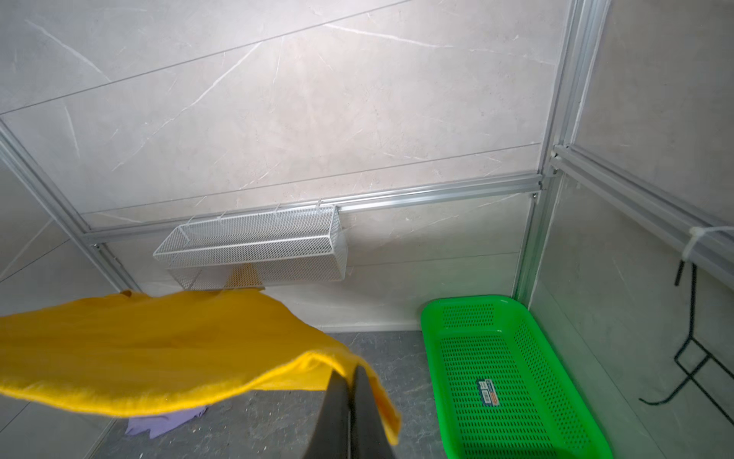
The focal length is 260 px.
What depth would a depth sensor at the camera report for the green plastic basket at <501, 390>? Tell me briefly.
Depth: 60.1 cm.

